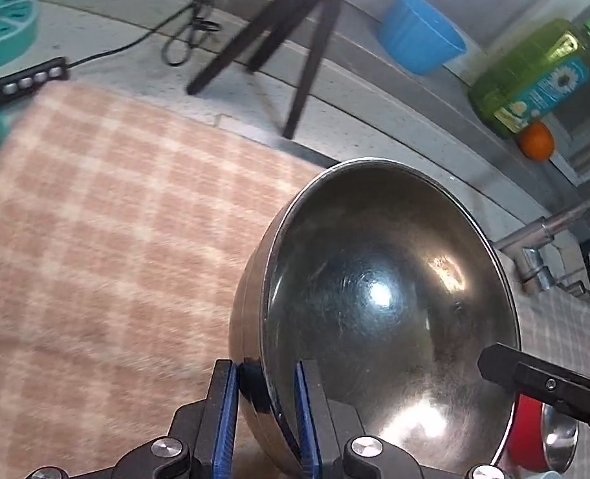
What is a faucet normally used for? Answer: It is used to turn a flow of water on and off.
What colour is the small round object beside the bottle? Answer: Orange
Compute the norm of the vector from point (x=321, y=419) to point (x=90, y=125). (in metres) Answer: It comes to 0.254 metres.
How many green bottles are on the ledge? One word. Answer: One
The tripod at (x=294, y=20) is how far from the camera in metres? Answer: The depth is 0.322 metres.
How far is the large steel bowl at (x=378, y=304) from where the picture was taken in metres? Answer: Depth: 0.177 metres.
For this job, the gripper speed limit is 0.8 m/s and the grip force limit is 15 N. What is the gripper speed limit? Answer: 0.8 m/s
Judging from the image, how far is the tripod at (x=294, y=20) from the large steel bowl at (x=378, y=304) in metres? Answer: 0.273 metres or so.
